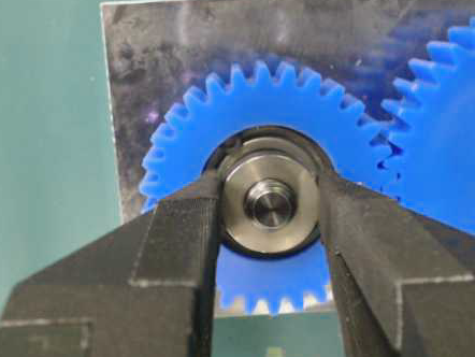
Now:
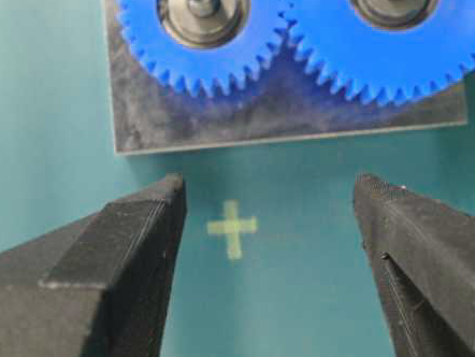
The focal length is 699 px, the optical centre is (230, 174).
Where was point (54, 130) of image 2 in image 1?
[48, 256]
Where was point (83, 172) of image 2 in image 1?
hidden
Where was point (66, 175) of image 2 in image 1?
hidden
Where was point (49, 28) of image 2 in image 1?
[36, 123]
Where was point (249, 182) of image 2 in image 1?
[299, 325]
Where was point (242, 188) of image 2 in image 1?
[290, 333]
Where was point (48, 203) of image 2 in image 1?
hidden
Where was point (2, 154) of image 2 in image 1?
out of view
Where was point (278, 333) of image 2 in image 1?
out of view
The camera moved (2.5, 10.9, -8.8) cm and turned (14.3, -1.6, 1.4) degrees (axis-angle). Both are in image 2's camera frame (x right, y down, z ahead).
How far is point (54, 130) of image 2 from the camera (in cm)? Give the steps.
In image 1: (48, 256)
Lens distortion: small
Without the rotation = (48, 256) rotated by (-14.3, 1.6, -1.4) degrees = (62, 445)
Parallax in y = 445 - 130 = 315 px
Pixels from centre = 445 - 174 = 271 px
Depth = (focal length * move down - pixels from centre * move ahead) / parallax = (699 * 10.9 - 271 * (-8.8)) / 315 = (7619.1 - (-2384.8)) / 315 = 10003.9 / 315 = 31.8 cm
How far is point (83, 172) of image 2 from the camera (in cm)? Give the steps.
In image 1: hidden, so can't triangulate
Estimated depth ≈ 31.8 cm
